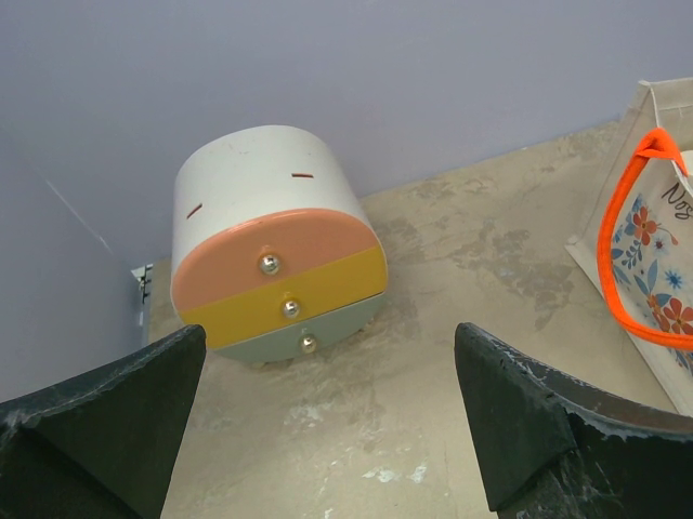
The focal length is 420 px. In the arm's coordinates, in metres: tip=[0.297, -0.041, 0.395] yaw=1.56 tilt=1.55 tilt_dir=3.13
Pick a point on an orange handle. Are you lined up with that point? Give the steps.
Orange handle: at (657, 145)
Where the gripper would land if lowered straight down: below the image
Gap right in the image ≈ 0.268 m
Gap up in the image ≈ 0.245 m
Image right, in the arm's axes = (cos(yaw), sin(yaw)) = (cos(1.56), sin(1.56)) = (0.011, 1.000)
Image up, in the arm's axes = (-sin(yaw), cos(yaw)) = (-1.000, 0.011)
Move = gap right × image right + gap up × image up = 0.268 × (0.011, 1.000) + 0.245 × (-1.000, 0.011) = (-0.242, 0.271) m
Goal = tip + move = (0.297, -0.041) + (-0.242, 0.271) = (0.055, 0.230) m
Length of the move = √((-0.242)² + 0.271²) = 0.363 m
Lined up (within 0.02 m)? 0.363 ≥ 0.02, so no
